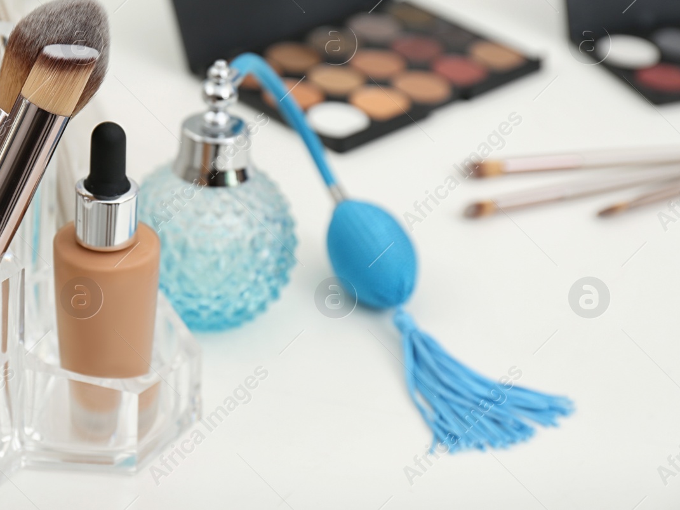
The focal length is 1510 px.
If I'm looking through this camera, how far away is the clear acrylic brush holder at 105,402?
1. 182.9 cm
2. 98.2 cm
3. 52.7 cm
3. 52.7 cm
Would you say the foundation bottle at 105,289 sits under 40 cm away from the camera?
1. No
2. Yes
1. No
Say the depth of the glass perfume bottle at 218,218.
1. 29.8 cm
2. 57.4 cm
2. 57.4 cm
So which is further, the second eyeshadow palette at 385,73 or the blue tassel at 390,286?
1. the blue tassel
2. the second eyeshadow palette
2. the second eyeshadow palette
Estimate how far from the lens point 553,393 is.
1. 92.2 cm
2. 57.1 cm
2. 57.1 cm
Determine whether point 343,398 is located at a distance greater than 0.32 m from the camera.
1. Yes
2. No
1. Yes
